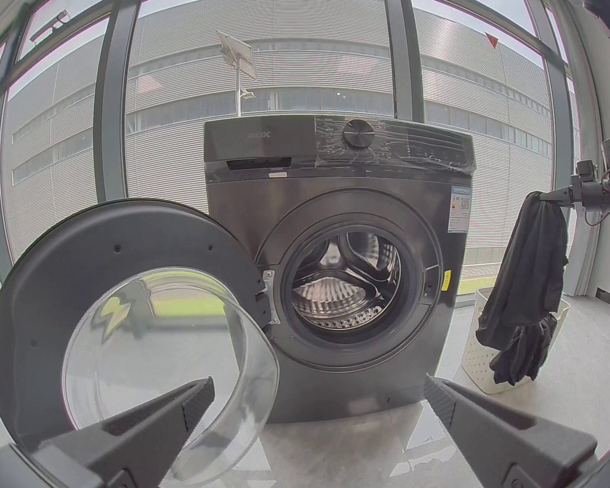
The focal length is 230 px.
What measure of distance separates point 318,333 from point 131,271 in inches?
17.44

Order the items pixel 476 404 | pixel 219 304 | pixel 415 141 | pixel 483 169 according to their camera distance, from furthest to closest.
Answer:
pixel 483 169, pixel 415 141, pixel 219 304, pixel 476 404

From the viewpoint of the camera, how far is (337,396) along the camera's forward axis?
0.56 m

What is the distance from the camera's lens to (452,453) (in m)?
0.40

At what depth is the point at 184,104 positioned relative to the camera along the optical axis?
3.145 feet

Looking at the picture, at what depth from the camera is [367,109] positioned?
1009mm

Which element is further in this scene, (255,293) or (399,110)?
(399,110)

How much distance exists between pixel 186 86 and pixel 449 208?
126.2 centimetres

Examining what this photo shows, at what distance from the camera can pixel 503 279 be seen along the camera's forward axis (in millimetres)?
378

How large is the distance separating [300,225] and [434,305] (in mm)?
401

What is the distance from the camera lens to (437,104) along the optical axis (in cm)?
101.4

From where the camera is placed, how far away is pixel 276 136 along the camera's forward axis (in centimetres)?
40.1

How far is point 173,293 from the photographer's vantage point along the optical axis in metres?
0.27

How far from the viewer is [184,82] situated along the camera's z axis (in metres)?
0.93

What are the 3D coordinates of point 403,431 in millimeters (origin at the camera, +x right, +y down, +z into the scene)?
(309, 586, 523)

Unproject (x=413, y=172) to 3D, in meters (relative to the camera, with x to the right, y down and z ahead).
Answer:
(0.223, -0.153, 0.430)

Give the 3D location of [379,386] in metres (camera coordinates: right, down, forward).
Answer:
(0.221, 0.422, 0.565)

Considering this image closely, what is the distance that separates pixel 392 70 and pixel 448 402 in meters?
1.35

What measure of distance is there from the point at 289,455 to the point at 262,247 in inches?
23.76

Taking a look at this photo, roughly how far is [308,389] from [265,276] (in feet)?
1.16

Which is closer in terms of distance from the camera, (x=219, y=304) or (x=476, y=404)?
(x=476, y=404)

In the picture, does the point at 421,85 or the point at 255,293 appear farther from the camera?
the point at 421,85

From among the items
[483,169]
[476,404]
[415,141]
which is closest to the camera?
[476,404]
